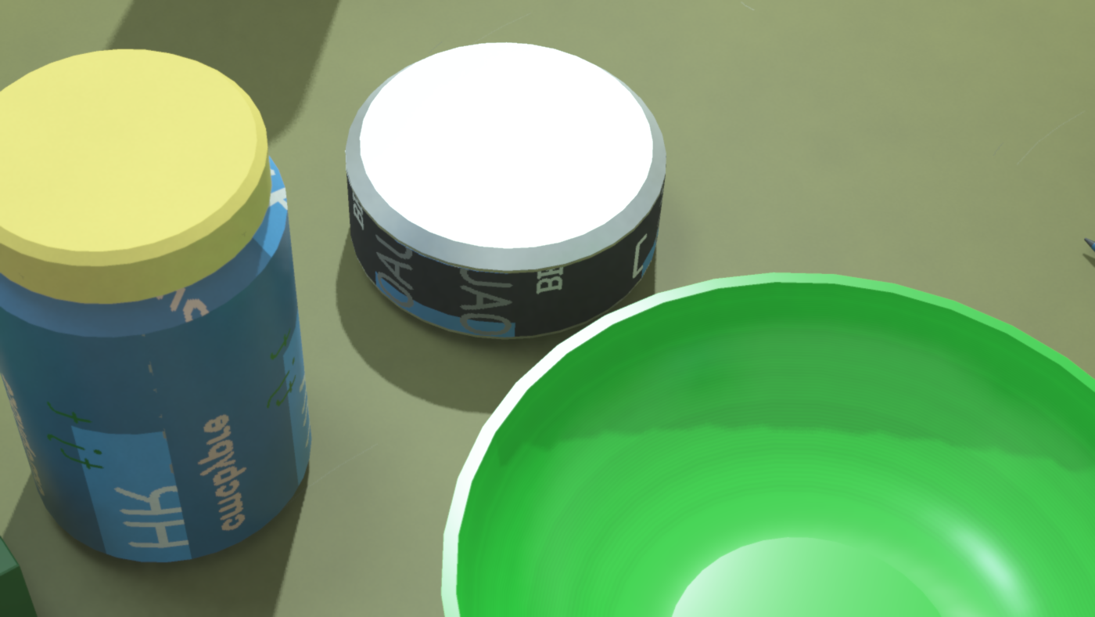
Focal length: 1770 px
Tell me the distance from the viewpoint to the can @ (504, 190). 45.3 centimeters.
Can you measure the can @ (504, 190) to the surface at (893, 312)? Close to 10.3 centimeters.
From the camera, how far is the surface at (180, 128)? 35.9 centimeters or so.
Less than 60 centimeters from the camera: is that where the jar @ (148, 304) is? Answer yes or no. yes
